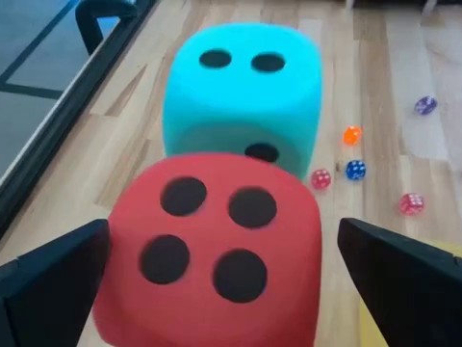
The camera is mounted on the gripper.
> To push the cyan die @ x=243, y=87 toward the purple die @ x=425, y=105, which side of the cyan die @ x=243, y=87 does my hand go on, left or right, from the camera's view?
Left
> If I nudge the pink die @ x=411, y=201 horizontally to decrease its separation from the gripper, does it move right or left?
Left
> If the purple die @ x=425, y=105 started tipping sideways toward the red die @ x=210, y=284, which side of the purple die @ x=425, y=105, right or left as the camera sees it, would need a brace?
Left
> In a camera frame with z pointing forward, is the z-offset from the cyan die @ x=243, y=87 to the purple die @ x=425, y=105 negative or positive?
Positive
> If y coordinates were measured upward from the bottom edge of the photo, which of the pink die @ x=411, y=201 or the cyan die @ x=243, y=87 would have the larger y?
The cyan die
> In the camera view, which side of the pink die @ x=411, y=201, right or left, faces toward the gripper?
Left
